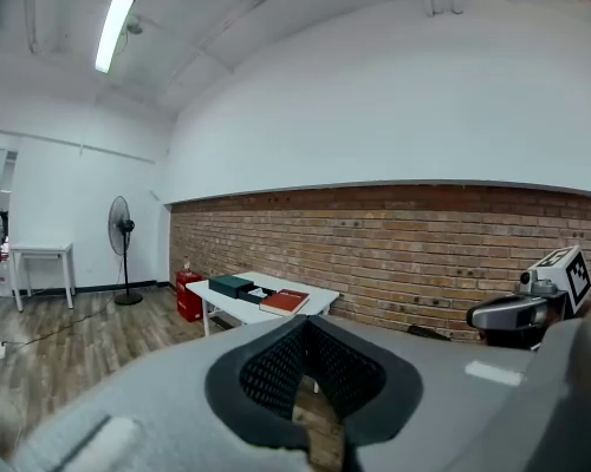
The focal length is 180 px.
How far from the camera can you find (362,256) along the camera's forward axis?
3.365 feet

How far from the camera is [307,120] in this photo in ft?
3.529

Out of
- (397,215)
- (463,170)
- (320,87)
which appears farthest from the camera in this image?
(320,87)

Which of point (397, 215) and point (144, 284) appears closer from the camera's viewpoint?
point (397, 215)

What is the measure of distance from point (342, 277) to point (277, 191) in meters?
0.821

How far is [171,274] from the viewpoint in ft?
8.626

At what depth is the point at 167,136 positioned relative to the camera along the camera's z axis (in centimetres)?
250.9

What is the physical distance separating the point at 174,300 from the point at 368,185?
284.7 cm

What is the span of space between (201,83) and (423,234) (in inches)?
122.23

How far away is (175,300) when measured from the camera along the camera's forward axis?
2.277 metres

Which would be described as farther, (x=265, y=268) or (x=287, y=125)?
(x=265, y=268)

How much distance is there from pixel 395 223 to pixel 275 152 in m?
0.938

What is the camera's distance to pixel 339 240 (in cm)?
110.7

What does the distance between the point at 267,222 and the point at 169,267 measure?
238.5cm

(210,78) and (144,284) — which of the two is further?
(144,284)

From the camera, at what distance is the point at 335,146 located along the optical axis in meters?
0.975

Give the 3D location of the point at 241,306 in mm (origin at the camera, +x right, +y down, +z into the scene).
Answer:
(-266, 348, 834)

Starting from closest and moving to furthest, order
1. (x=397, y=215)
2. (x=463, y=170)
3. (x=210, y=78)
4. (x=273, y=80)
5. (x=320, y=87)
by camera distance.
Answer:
(x=463, y=170), (x=397, y=215), (x=320, y=87), (x=273, y=80), (x=210, y=78)

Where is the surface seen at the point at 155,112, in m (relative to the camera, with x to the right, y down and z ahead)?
(-2.419, -2.092, 2.225)

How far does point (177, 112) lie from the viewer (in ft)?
8.158

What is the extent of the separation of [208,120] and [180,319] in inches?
95.19

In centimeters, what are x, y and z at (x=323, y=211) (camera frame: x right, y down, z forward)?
(18.6, -16.3, 117.4)

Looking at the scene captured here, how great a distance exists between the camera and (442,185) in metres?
0.776
